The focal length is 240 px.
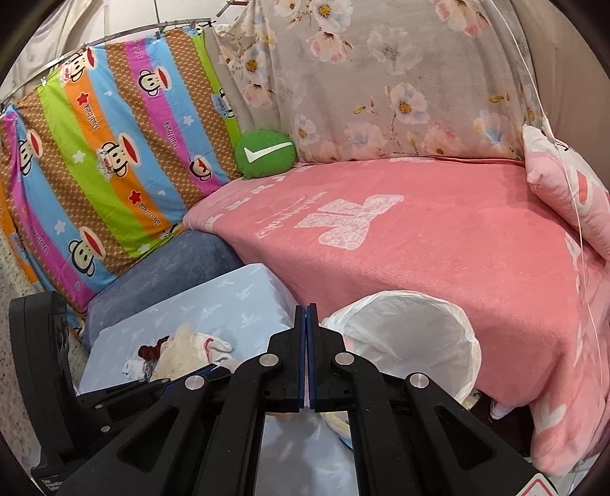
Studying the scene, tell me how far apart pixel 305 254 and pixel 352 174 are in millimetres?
497

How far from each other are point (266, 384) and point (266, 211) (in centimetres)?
75.0

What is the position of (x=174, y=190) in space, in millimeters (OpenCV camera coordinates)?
(-658, -330, 1012)

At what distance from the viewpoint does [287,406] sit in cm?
6.7

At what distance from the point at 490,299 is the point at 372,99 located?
2.798 feet

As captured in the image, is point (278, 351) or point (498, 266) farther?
point (498, 266)

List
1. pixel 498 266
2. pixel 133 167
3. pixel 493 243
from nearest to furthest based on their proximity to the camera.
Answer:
pixel 498 266 < pixel 493 243 < pixel 133 167

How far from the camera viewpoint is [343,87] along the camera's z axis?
796 mm

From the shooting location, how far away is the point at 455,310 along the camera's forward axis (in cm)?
29.9

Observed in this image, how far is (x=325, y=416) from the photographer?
23.8 centimetres

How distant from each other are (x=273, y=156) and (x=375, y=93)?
0.662 m

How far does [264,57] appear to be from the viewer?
85.9cm

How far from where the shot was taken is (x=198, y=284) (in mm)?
820

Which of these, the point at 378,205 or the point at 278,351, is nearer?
the point at 278,351

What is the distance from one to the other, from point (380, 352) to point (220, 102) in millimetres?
1384

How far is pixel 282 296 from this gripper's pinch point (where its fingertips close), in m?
0.395

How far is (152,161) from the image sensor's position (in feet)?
2.864

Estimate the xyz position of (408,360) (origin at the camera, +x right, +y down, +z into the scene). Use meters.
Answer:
(0.209, 0.212, 0.419)

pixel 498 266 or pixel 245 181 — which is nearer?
pixel 498 266

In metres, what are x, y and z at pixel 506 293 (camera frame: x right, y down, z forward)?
(0.302, 0.056, 0.260)

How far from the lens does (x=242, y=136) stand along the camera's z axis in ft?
4.055

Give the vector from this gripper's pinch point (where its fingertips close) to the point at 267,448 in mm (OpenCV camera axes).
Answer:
(-50, 207, 95)

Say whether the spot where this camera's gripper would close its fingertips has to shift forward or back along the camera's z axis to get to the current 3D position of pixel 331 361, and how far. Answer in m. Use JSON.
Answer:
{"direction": "back", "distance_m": 0.051}

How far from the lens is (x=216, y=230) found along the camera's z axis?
862 mm

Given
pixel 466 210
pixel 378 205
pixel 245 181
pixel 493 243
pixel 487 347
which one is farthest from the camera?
pixel 245 181

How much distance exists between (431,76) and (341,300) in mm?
804

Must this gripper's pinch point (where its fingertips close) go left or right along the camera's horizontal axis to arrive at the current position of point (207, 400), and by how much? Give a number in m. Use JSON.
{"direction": "left", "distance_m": 0.033}
